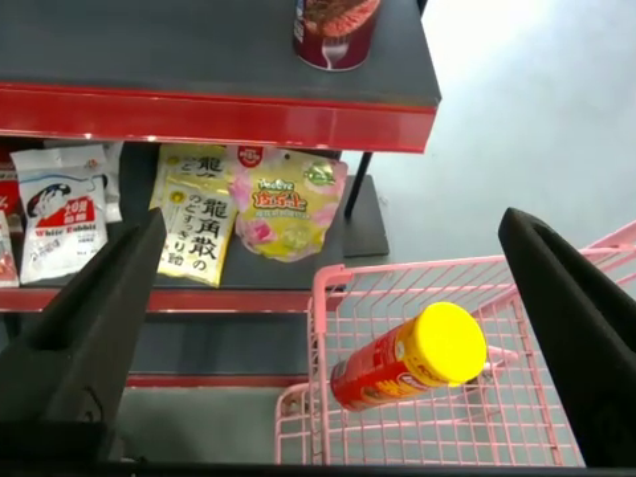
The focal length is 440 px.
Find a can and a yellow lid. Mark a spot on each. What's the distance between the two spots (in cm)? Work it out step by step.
Can: pixel (425, 357), depth ≈ 36.2 cm
Yellow lid: pixel (447, 333), depth ≈ 37.5 cm
Offset in the image plane ≈ 2.8 cm
Depth offset = 37.5 − 36.2 = 1.3 cm
Straight-line distance = √(offset in the image plane² + depth offset²) = √(2.8² + 1.3²) = 3.1 cm
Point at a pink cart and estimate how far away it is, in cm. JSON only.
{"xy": [464, 437], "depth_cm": 111.6}
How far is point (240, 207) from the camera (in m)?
0.660
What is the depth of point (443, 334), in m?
0.374
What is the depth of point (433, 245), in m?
1.451
